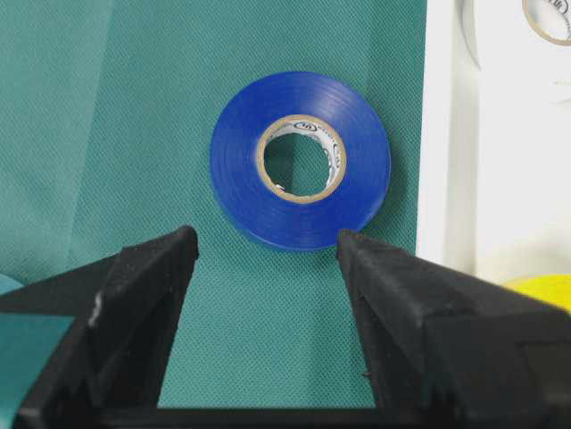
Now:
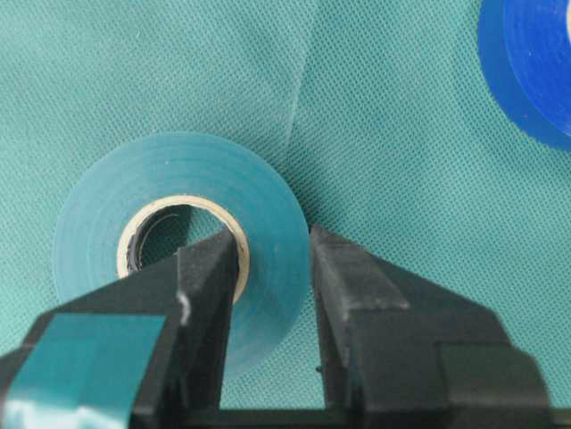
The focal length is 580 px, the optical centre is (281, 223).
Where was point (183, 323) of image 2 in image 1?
on the gripper
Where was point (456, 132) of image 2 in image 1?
hidden
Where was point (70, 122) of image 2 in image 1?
out of view
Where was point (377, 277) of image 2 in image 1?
on the gripper
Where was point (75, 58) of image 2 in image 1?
out of view
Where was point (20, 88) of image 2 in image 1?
out of view
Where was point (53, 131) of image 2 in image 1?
out of view
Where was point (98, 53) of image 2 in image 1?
out of view
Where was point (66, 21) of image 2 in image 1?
out of view
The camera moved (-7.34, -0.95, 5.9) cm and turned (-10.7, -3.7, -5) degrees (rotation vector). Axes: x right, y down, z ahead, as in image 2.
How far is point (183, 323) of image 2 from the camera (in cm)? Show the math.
In image 1: it moves with the camera, so can't triangulate
Depth by eye ≈ 8.9 cm
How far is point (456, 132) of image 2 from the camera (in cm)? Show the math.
In image 1: hidden, so can't triangulate
Depth by eye ≈ 18.4 cm
